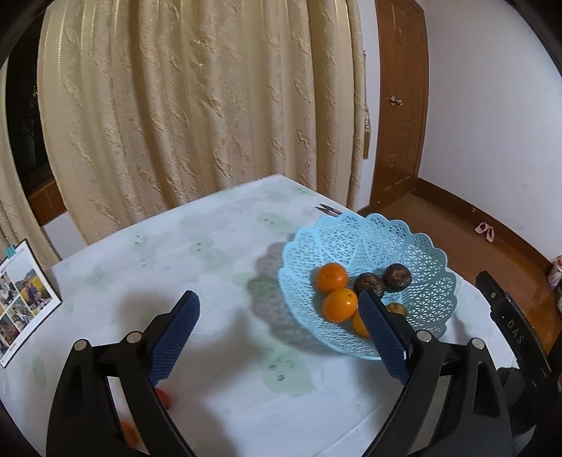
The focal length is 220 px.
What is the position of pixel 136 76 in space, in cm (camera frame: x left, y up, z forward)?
(41.0, 44.8, 39.7)

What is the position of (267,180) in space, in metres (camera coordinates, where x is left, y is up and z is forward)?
(0.028, 0.131, 0.542)

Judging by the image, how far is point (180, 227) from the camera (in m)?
0.401

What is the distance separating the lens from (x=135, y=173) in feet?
1.799

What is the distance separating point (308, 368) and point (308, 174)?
78.5 centimetres

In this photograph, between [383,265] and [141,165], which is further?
[141,165]

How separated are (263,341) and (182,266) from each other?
17.9 centimetres

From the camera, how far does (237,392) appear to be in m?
0.168

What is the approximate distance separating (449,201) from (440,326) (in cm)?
234.3

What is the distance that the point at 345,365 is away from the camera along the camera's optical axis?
18.6 cm

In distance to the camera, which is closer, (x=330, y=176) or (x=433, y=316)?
(x=433, y=316)

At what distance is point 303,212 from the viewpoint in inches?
16.52

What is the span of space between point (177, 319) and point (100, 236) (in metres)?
0.691

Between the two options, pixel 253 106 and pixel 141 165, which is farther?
pixel 253 106

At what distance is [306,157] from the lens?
0.826m

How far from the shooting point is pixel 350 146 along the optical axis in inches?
34.29

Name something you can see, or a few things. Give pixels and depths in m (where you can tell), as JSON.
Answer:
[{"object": "light blue lattice basket", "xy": [372, 231], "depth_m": 0.302}, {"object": "photo board", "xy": [21, 299]}, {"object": "red tomato", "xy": [162, 398]}, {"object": "orange", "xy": [129, 433]}, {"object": "small tan fruit", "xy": [397, 308]}]

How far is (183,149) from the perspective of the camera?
0.621 meters
